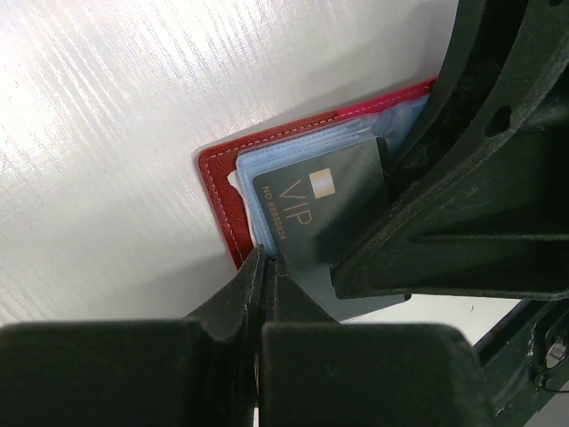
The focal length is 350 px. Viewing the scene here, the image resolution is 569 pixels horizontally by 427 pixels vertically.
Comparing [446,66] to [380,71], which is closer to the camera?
[446,66]

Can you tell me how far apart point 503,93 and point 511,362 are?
0.290m

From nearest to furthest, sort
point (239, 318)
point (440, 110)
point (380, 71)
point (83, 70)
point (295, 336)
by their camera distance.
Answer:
point (295, 336) < point (239, 318) < point (83, 70) < point (440, 110) < point (380, 71)

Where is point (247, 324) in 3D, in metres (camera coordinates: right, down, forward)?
(-0.009, 0.023, 0.076)

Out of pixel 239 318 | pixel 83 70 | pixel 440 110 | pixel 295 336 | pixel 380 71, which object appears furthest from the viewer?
pixel 380 71

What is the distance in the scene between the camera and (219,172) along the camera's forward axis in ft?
0.443

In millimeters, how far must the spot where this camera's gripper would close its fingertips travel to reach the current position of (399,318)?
106

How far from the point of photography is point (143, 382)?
0.030 m

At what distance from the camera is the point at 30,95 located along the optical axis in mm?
104

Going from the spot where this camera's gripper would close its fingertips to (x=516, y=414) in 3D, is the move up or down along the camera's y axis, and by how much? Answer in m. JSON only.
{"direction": "down", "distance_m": 0.167}

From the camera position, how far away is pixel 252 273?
0.370 ft

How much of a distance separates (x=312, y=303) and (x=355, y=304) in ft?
0.273

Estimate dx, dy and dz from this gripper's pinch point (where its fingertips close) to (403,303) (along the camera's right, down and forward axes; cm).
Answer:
(7.6, 3.3, 6.0)

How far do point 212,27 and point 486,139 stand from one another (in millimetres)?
98

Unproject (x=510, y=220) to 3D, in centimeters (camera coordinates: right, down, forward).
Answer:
(7.5, 0.1, 11.6)

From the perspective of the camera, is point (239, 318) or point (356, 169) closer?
point (239, 318)

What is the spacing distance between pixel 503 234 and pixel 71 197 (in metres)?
0.144

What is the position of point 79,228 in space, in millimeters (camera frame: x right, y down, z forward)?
(-71, 4, 119)

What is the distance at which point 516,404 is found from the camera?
1.053ft

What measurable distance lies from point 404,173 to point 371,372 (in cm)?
12.2

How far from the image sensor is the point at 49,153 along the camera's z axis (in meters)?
0.110

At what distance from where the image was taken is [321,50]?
14.2 cm

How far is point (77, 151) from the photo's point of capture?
0.113 meters

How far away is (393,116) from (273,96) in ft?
0.171

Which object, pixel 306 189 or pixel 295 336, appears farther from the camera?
pixel 306 189

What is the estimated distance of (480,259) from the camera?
126mm

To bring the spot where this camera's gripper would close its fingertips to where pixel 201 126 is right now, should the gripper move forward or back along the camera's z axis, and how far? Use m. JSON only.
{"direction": "back", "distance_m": 0.020}
